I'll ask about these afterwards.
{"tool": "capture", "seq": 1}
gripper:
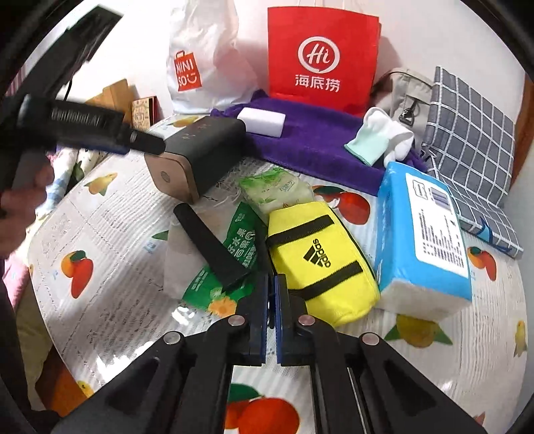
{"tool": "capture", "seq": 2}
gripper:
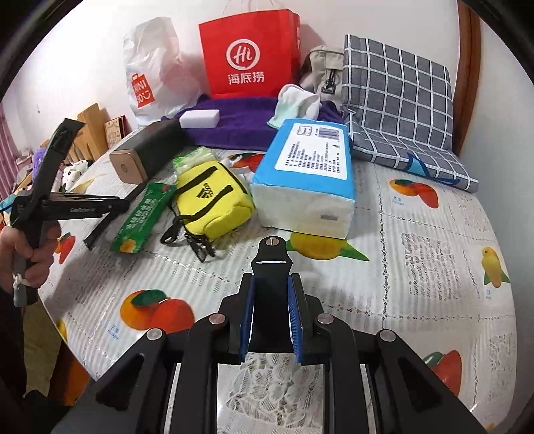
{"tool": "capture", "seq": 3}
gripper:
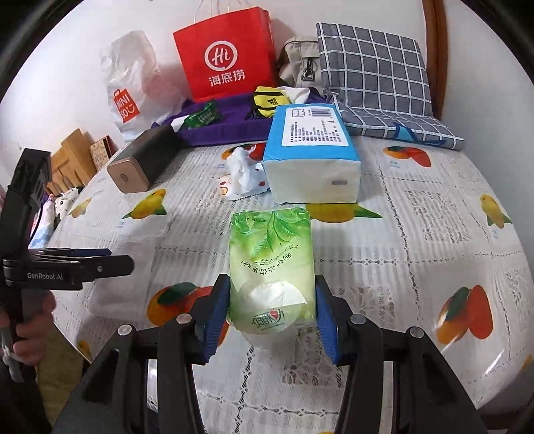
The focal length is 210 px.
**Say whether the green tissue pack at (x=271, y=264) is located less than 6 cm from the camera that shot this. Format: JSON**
{"estimate": false}

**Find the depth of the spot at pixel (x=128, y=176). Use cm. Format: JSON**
{"estimate_cm": 26.0}

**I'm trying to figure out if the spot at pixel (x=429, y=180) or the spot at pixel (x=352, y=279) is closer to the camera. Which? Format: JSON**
{"estimate": "spot at pixel (x=352, y=279)"}

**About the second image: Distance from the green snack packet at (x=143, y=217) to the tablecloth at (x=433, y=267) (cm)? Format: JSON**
{"estimate_cm": 32.1}

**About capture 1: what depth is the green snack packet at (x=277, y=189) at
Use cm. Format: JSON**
{"estimate_cm": 19.6}

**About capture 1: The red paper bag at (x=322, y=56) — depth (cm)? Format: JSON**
{"estimate_cm": 29.3}

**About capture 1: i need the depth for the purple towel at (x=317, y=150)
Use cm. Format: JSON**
{"estimate_cm": 24.4}

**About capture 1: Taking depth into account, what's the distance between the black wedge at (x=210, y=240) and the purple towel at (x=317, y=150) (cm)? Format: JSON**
{"estimate_cm": 17.0}

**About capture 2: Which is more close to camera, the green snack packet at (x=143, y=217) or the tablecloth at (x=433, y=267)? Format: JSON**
{"estimate": "tablecloth"}

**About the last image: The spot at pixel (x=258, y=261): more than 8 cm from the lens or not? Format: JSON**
{"estimate": true}

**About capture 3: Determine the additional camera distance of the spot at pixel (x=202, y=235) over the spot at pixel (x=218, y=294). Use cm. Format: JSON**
{"estimate_cm": 10.7}

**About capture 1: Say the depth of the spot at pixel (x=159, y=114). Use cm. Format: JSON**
{"estimate_cm": 69.1}

